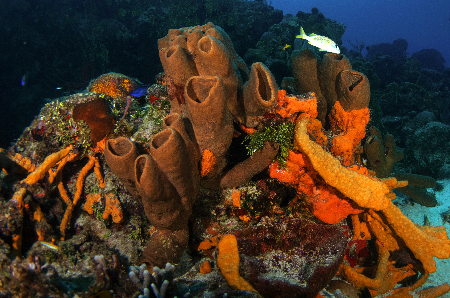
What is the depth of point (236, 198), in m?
2.850
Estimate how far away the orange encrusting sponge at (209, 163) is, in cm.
251.8
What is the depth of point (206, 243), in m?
2.674
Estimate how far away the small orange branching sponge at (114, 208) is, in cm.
238.5
